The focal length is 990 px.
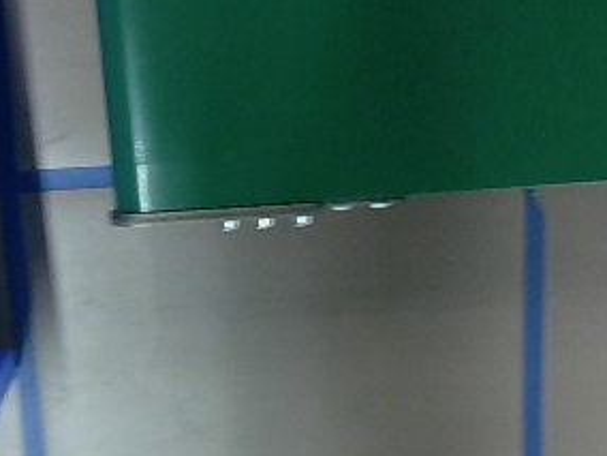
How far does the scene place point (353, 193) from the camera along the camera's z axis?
1.284 ft

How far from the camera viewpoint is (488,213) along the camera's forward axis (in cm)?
47.4

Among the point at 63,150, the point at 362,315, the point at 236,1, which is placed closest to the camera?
the point at 236,1

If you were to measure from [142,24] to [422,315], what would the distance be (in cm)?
19.5

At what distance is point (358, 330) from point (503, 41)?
15.1cm

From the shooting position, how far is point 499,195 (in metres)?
0.473

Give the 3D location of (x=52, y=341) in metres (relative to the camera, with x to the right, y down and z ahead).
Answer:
(-0.117, 0.053, 0.452)

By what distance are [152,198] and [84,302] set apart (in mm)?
96

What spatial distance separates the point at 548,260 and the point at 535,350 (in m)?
0.043

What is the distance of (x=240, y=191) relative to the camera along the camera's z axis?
0.385 m

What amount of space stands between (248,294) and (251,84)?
4.65 inches

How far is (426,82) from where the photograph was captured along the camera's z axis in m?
0.390

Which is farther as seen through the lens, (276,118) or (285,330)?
(285,330)

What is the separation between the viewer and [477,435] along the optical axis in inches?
19.21

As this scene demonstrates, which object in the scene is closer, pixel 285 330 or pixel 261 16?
pixel 261 16

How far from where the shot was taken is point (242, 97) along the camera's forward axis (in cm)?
38.1

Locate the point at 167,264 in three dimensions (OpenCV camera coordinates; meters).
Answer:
(-0.063, 0.017, 0.455)

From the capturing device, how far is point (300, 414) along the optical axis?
0.474 metres

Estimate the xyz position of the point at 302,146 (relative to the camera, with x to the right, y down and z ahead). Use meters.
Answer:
(-0.001, -0.031, 0.386)

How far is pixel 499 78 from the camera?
395 mm

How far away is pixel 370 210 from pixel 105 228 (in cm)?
12.2

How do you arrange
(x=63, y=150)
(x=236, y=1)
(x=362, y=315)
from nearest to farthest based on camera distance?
(x=236, y=1) → (x=63, y=150) → (x=362, y=315)

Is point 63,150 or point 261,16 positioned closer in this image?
point 261,16
